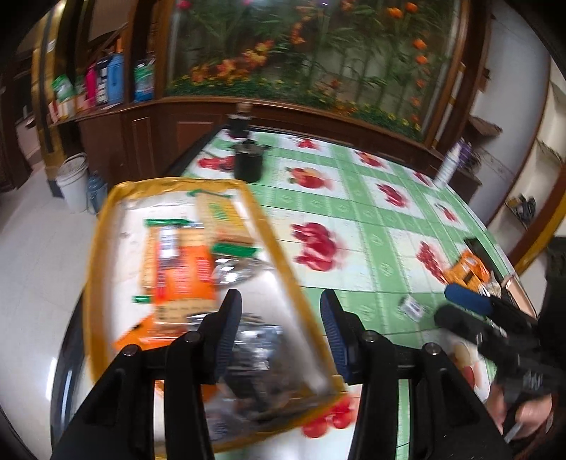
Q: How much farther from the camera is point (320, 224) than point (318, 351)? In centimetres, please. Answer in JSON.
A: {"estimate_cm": 15.1}
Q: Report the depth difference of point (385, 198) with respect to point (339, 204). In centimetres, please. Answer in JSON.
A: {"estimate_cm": 5.7}
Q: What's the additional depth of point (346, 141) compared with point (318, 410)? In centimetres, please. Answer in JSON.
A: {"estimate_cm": 110.3}
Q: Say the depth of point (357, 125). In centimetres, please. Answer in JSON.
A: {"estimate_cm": 113.5}
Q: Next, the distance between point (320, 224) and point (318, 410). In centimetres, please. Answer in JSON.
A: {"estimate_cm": 25.5}
